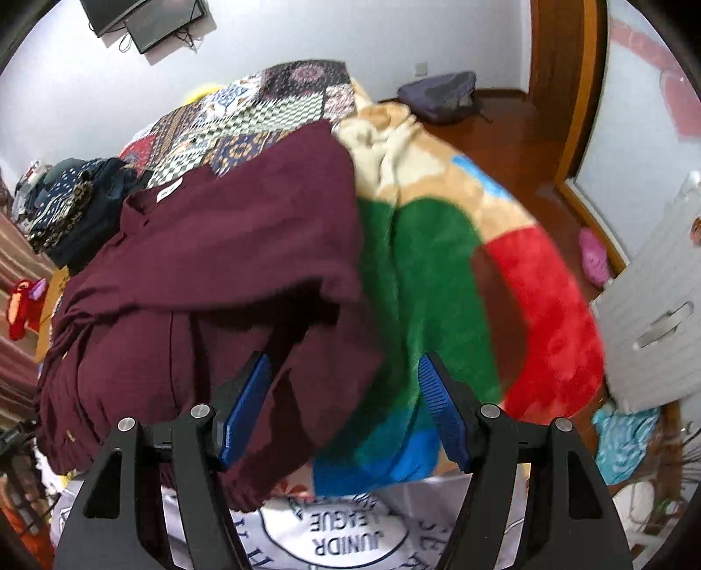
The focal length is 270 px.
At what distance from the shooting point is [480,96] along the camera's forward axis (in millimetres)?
1329

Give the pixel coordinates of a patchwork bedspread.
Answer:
(272, 119)

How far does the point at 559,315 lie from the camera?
0.444ft

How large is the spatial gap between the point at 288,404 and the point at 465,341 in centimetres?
10.0

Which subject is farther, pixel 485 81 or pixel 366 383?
pixel 485 81

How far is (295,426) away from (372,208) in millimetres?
152

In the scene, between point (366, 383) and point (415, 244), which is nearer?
point (366, 383)

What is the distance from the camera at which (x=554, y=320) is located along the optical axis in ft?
0.44

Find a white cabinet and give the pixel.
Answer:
[657,320]

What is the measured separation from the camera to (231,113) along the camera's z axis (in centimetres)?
54.8

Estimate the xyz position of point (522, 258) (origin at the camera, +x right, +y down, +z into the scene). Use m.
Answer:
(0.128, -0.023, 0.159)

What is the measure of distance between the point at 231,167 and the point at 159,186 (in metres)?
0.15

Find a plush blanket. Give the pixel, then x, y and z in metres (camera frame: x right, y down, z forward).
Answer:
(438, 285), at (0.058, -0.003, 0.155)

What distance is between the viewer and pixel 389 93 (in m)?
1.32

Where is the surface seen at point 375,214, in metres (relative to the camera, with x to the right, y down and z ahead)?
(0.024, -0.055, 0.188)

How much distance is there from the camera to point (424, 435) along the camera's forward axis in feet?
0.40

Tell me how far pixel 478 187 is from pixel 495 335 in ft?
0.52

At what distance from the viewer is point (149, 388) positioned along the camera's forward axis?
0.358 feet

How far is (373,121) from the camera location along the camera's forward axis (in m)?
0.32

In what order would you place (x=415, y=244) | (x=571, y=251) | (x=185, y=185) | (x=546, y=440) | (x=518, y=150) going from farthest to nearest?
(x=518, y=150)
(x=571, y=251)
(x=185, y=185)
(x=415, y=244)
(x=546, y=440)
